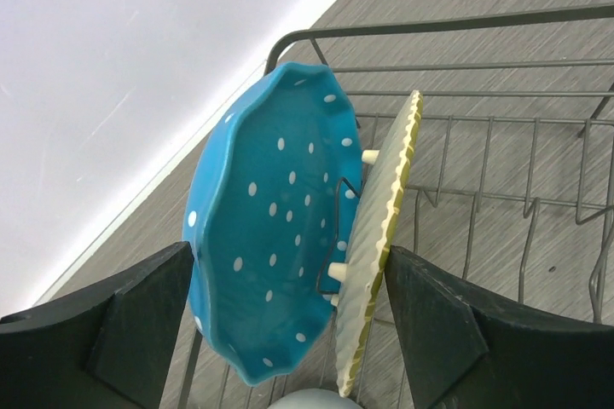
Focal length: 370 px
Q: Is the gap between the fingertips and the blue white-dotted plate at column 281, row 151 smaller than 0.07 m?
A: no
Q: How far should the end effector advance along its axis to be level with the dish rack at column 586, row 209?
A: about 0.085 m
Q: right shift needed to reach the dish rack?
A: yes
